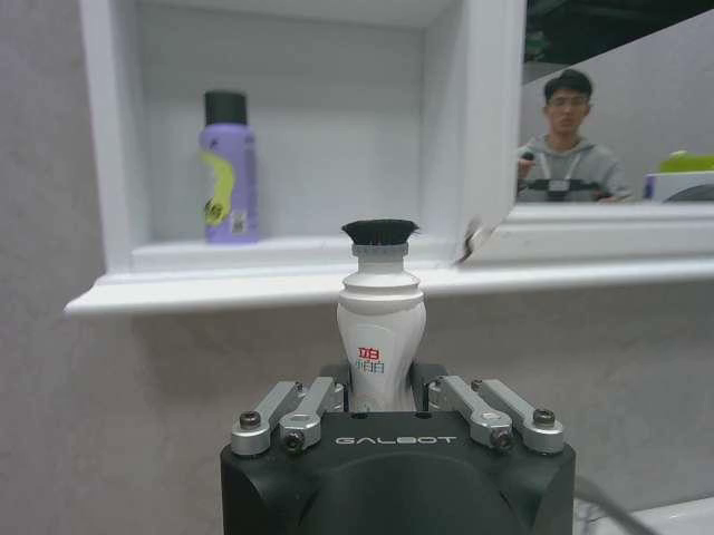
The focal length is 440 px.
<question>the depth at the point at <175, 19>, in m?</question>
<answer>0.39 m.</answer>
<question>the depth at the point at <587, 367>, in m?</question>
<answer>0.56 m.</answer>
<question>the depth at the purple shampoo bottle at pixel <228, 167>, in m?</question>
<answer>0.35 m.</answer>
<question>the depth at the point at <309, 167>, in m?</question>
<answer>0.44 m.</answer>
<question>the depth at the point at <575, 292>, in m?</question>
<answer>0.54 m.</answer>
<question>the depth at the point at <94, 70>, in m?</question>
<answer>0.30 m.</answer>
